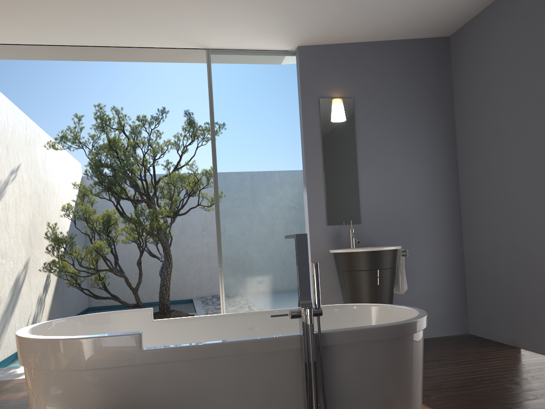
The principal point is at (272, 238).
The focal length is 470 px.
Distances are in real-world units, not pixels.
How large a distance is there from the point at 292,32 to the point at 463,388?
10.9 feet

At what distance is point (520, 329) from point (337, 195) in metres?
2.06

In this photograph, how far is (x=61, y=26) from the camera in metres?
3.97

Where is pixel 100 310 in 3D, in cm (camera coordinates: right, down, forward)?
(-348, 146, 951)

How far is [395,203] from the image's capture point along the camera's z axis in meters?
4.82

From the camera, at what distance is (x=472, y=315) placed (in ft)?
16.0

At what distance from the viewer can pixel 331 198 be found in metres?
4.68

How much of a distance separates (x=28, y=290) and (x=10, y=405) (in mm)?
2918

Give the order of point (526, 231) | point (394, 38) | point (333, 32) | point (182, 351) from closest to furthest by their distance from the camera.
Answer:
1. point (182, 351)
2. point (526, 231)
3. point (333, 32)
4. point (394, 38)

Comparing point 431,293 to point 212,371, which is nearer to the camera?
point 212,371

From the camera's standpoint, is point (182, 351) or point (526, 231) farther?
point (526, 231)

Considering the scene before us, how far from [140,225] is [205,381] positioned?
547 centimetres

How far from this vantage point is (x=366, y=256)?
13.2ft

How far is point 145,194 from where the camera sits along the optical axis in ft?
22.9

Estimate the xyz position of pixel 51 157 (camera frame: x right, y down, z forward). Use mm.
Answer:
(-3534, -1302, 7542)

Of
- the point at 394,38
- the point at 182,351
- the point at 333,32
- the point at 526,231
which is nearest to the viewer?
the point at 182,351

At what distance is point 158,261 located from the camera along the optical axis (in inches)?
400

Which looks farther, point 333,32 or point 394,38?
point 394,38

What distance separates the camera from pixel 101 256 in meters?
6.75

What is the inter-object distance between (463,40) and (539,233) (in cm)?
216

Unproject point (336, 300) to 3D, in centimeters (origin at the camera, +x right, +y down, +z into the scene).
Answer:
(64, 61, 467)

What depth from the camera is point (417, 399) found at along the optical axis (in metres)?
2.37

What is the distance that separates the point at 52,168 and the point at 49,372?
639 cm
